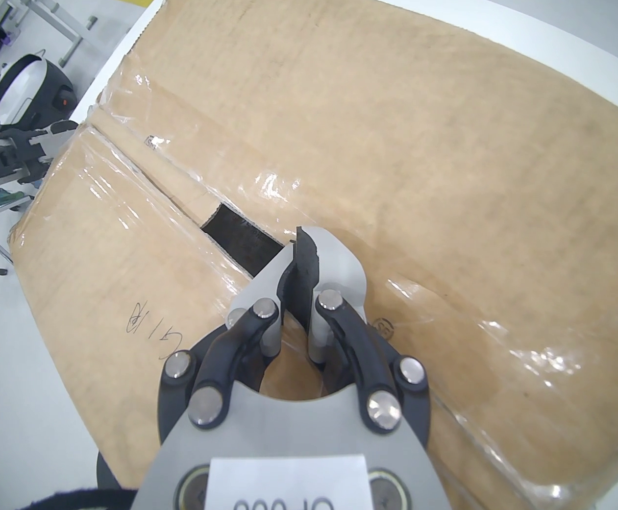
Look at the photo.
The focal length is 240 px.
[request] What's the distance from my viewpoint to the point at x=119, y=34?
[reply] 1.38 metres from the camera.
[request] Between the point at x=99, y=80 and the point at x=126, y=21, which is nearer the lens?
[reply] The point at x=99, y=80 is closer.
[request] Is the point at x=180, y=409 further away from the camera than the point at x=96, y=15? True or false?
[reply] False.
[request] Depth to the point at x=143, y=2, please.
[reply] Approximately 1.36 metres.
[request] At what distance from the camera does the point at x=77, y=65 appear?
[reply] Roughly 1.46 metres from the viewpoint.
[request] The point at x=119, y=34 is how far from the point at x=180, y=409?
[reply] Approximately 2.42 metres.
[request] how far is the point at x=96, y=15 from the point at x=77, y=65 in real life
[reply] approx 0.52 metres
